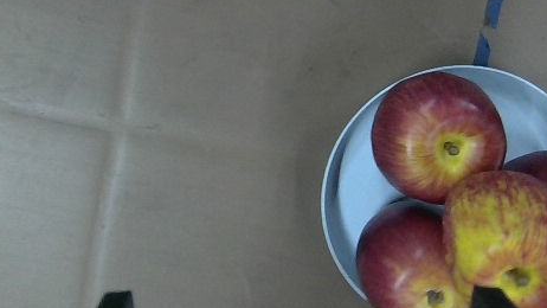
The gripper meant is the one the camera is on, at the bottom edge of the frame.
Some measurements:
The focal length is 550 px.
**Question:** How far should I advance the hand so its fingertips are level with the darker red apple at <406, 281>?
**Answer:** 15 cm

**Question:** For alignment with the plate at <356, 191>, what lateral step should the arm take?
**Answer:** right: 5 cm

**Question:** I need to center on the darker red apple at <406, 281>. Shift left or right?
**Answer:** right

